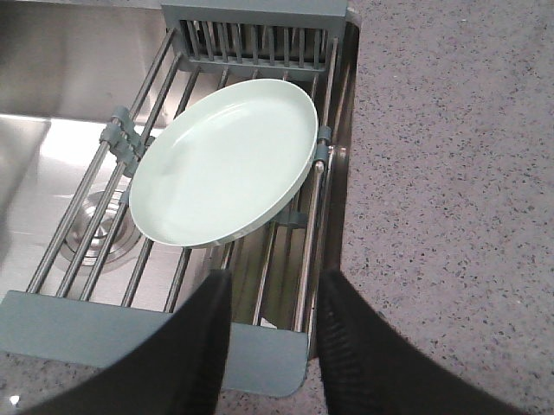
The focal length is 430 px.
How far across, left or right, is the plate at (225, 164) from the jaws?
42 millimeters to the left.
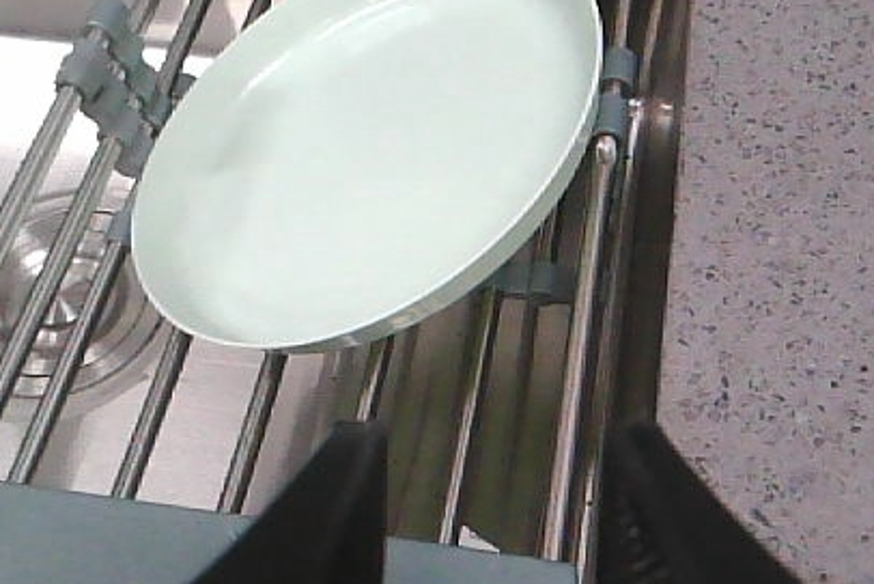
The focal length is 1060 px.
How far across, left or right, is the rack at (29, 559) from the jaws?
107 millimeters to the left.
